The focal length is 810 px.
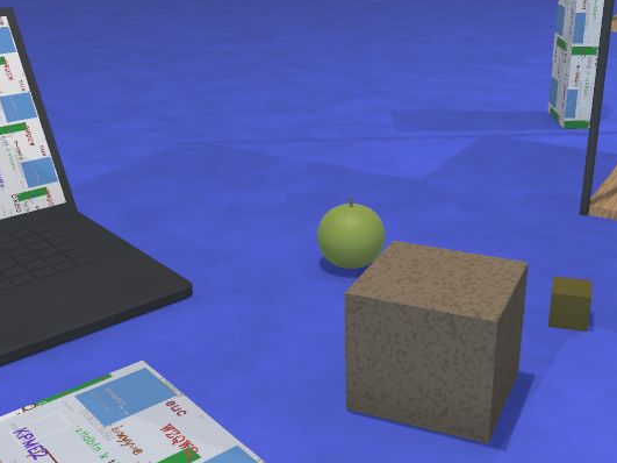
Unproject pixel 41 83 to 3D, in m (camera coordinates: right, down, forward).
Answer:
(-0.462, -0.257, 1.448)

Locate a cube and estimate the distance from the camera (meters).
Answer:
[569, 304], 0.614 meters

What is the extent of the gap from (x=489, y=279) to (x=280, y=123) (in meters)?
0.711

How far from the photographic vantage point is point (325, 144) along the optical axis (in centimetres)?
108.2

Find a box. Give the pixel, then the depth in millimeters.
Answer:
(435, 339), 486 millimeters

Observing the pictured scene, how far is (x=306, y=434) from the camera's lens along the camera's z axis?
516mm

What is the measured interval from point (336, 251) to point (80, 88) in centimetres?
84.5

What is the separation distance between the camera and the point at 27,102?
2.752 feet

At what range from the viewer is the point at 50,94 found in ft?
4.490

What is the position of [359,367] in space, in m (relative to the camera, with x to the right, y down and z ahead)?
(0.033, 0.087, 0.519)

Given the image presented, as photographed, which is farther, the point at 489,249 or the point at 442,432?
the point at 489,249

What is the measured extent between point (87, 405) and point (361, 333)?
167mm

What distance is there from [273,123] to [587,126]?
0.446 meters

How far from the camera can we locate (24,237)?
790mm

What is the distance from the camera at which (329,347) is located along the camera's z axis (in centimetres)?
61.1

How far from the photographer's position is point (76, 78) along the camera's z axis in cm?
147.8

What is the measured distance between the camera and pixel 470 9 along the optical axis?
7.131 feet
